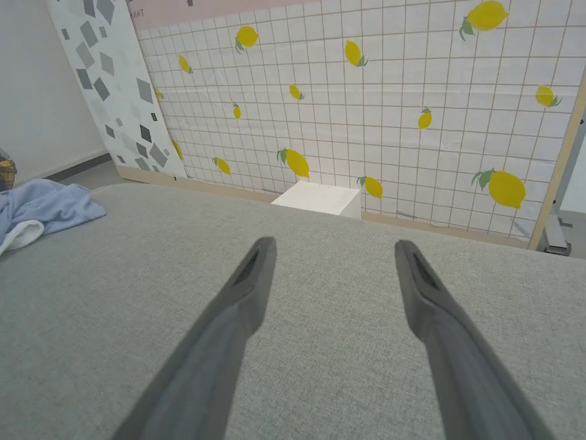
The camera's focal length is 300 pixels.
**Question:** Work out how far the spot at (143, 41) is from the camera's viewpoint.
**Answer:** 41.2 inches.

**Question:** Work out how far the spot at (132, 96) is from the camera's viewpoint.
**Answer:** 48.0 inches.

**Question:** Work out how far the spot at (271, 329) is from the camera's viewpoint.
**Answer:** 8.9 inches.

